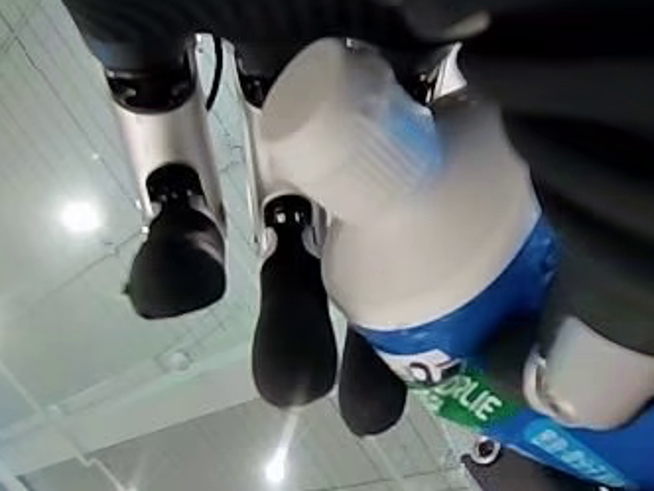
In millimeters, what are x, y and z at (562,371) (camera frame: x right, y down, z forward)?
(39, 21, 101)

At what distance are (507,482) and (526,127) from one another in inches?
5.82

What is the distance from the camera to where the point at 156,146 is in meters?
0.120

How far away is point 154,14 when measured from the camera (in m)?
0.092

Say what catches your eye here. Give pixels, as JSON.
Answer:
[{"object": "tube", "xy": [400, 231]}]

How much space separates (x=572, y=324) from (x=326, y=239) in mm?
49

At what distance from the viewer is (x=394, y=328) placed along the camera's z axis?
105 millimetres

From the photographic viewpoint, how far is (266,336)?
107 millimetres

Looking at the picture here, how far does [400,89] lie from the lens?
0.107 metres

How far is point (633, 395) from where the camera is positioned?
100 mm

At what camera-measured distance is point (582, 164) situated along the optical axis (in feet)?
0.214

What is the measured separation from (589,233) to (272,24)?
0.053 metres

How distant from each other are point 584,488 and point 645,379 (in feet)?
0.320

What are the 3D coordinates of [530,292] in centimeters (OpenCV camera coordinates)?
(3.3, 0.8, 10.1)

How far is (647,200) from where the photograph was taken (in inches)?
2.49
